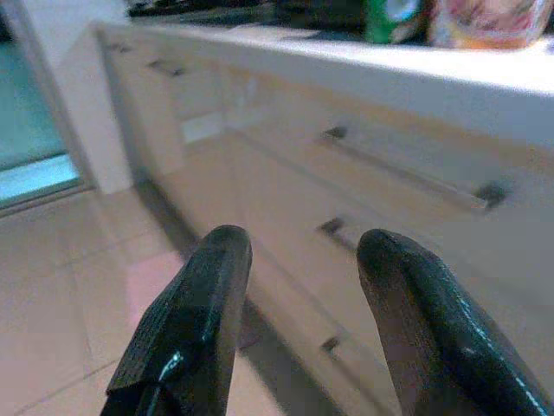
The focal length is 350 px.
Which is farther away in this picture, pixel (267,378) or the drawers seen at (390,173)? pixel (267,378)
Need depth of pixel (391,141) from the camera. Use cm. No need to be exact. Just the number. 34
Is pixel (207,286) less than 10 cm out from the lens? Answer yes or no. yes
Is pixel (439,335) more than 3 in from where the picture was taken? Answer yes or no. no
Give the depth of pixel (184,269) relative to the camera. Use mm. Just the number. 74
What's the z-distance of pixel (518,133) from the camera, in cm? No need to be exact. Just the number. 24
